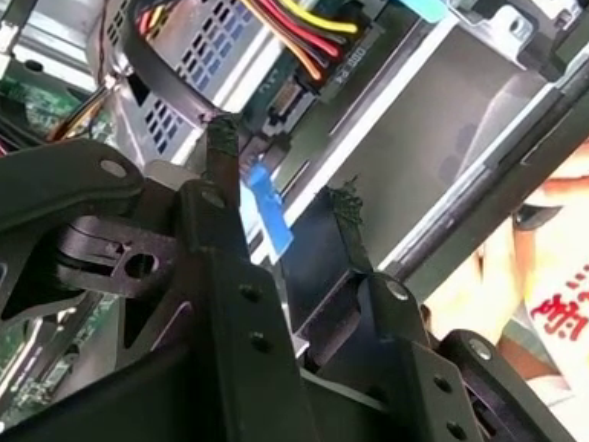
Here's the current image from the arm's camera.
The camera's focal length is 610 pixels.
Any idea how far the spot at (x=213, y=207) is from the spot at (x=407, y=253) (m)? 0.123 m
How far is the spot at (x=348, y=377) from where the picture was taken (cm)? 11.3 cm
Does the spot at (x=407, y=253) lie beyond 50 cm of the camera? No
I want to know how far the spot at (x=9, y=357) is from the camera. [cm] 29.4 cm
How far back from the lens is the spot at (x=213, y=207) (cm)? 11.3 cm
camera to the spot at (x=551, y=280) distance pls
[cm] 66.7 cm
